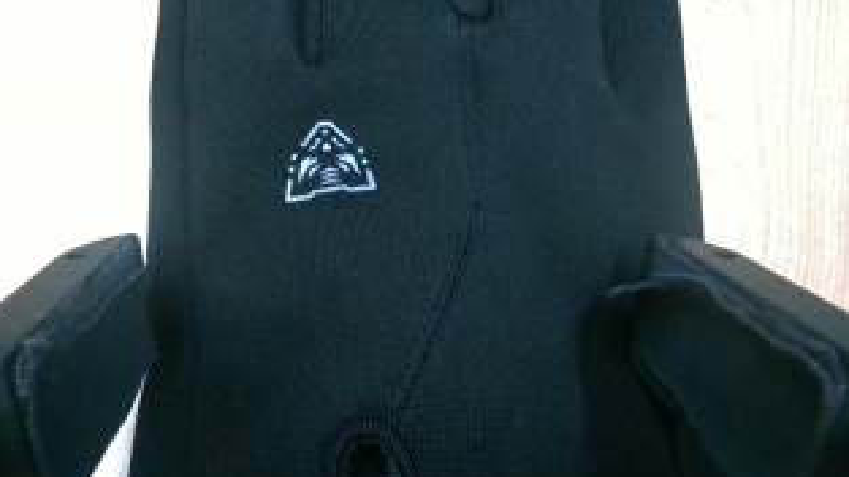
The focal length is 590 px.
- Can the hand, opened 2.7 cm, get around the small white triangular logo at (329, 163)?
= yes
- Quick check: how far is the small white triangular logo at (329, 163) from the top glove at (410, 223) in cm?
= 1.8
